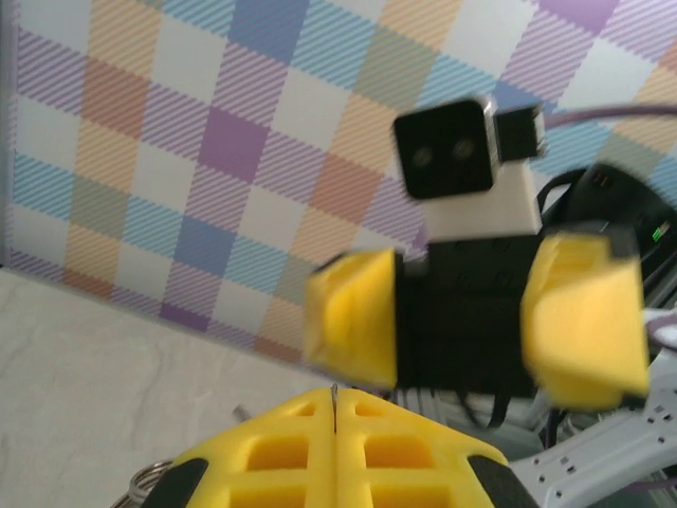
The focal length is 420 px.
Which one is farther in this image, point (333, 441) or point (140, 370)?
point (140, 370)

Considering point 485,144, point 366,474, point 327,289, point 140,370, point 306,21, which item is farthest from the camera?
point 140,370

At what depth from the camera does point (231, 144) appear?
602mm

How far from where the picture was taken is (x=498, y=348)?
0.557ft

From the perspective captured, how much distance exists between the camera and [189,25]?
1.758 feet

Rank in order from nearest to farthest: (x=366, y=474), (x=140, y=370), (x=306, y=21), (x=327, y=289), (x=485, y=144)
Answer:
(x=366, y=474), (x=327, y=289), (x=485, y=144), (x=306, y=21), (x=140, y=370)

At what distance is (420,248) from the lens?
65.8 centimetres

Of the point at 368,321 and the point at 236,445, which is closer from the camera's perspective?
the point at 236,445

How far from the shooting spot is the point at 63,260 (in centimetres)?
70.3

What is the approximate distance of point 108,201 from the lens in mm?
652

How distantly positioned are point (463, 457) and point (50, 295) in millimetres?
716

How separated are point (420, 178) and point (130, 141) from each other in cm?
55.5

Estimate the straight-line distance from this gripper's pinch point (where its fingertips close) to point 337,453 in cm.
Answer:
2.9

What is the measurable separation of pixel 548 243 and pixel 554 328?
0.053 meters

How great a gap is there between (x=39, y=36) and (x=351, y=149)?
44.6 cm

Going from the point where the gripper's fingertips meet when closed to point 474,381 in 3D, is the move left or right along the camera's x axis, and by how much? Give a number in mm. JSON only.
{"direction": "right", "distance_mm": 59}

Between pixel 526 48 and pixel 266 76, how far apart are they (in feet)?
1.114

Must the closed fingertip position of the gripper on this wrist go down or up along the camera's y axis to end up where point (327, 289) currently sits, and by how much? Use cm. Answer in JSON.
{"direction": "up", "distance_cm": 2.4}

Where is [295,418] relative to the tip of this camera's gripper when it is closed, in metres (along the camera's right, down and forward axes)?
(-0.008, -0.005, -0.017)

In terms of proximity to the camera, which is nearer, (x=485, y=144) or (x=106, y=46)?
(x=485, y=144)

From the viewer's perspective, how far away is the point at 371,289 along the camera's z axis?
158mm

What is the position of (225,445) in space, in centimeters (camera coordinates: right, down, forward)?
(-1.7, 3.1, 6.7)

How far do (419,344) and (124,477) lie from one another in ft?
1.381

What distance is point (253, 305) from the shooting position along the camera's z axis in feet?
2.364

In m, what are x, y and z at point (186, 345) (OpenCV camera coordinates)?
(-0.226, 0.140, 0.642)

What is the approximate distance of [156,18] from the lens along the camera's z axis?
53.4cm

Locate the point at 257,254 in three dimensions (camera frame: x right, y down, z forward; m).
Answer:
(-0.122, -0.001, 0.678)
